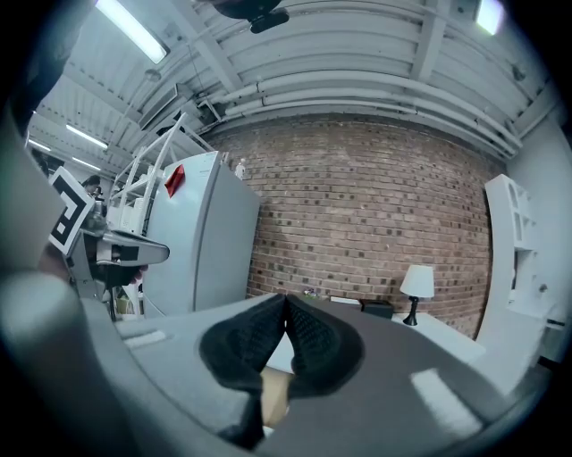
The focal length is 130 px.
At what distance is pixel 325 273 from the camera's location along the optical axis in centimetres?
91.3

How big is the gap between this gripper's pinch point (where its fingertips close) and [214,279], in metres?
0.68

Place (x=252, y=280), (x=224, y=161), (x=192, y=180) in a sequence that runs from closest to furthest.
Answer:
(x=192, y=180), (x=252, y=280), (x=224, y=161)

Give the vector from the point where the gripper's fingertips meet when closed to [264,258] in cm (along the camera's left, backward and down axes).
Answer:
(16.7, -94.6, 18.9)

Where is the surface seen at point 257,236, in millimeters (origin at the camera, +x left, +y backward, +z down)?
(233, -1101, 66)

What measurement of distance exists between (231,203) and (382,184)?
3.601 ft

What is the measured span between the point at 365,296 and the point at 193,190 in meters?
1.22

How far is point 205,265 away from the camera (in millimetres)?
570

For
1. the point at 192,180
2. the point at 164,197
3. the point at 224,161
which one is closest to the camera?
the point at 192,180

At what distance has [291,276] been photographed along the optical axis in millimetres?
973

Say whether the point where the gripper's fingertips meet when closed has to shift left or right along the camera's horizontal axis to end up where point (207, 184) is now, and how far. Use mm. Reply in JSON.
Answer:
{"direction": "left", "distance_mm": 337}

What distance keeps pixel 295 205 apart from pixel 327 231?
323 millimetres

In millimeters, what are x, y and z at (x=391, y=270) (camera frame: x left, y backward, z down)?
(-750, -790, 297)

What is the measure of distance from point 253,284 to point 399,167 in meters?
1.58

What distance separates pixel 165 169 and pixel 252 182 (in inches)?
28.55

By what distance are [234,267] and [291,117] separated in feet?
5.33

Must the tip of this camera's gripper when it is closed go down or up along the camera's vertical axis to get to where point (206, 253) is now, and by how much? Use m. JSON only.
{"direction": "down", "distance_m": 0.064}

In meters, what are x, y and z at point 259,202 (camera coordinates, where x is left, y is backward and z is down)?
(0.213, -1.067, -0.210)

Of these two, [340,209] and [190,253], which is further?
[340,209]

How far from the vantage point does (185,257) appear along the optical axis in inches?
19.28

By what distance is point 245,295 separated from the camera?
98.0 cm

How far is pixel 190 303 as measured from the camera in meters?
0.48

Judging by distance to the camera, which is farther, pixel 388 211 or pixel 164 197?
pixel 388 211

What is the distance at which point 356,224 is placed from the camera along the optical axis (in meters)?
0.91

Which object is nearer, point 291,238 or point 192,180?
point 192,180

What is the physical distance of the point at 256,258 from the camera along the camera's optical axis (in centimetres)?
106.9

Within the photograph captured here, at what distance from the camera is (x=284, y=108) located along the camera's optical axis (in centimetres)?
130.6
